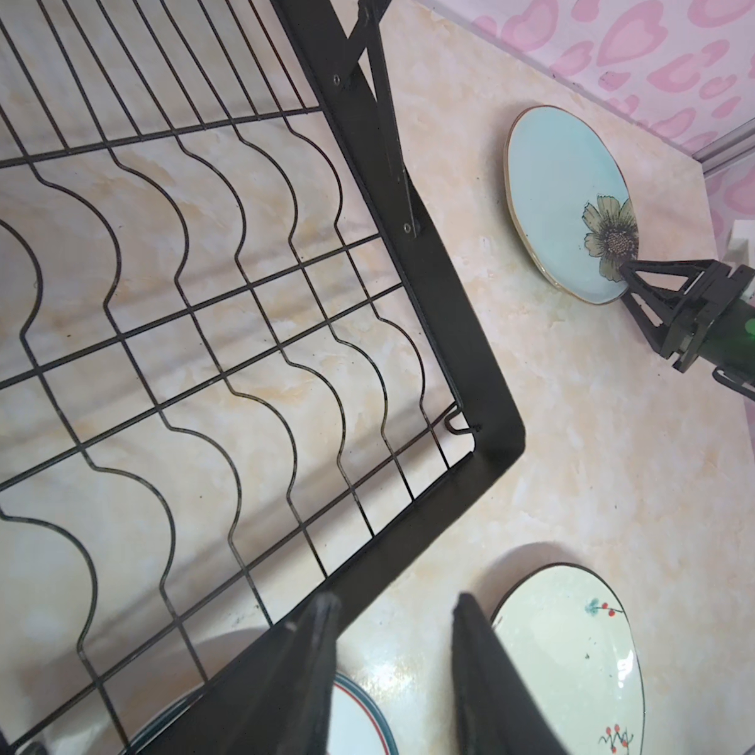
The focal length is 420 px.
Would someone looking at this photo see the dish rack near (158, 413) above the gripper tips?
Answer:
Yes
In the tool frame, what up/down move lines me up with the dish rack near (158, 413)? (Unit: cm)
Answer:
3 centimeters down
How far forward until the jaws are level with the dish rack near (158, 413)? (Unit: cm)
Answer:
About 13 centimeters
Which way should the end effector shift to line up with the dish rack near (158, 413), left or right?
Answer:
Left
